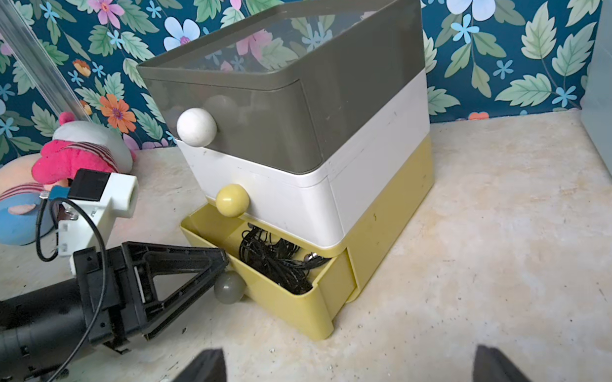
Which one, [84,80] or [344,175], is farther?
[84,80]

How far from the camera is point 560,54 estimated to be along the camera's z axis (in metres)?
0.445

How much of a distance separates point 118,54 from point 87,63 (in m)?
0.084

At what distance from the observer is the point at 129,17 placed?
0.631 metres

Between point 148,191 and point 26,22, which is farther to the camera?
point 26,22

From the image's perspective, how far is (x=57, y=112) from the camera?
785mm

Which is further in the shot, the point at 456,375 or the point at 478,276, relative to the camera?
the point at 478,276

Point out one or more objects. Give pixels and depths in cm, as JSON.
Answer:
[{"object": "drawer", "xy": [312, 120], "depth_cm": 22.0}]

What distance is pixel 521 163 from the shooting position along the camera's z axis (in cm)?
39.6

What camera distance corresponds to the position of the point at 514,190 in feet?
1.199

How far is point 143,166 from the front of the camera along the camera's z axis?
705mm

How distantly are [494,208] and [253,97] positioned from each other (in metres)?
0.287

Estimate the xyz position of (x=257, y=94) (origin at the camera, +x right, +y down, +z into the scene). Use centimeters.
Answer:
(-3.1, -6.0, 22.3)

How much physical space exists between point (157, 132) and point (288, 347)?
613mm

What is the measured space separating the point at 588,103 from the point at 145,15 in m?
0.711

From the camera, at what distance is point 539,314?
10.11 inches

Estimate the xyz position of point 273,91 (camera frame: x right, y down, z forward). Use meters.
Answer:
(-0.019, -0.060, 0.212)

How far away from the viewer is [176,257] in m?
0.287
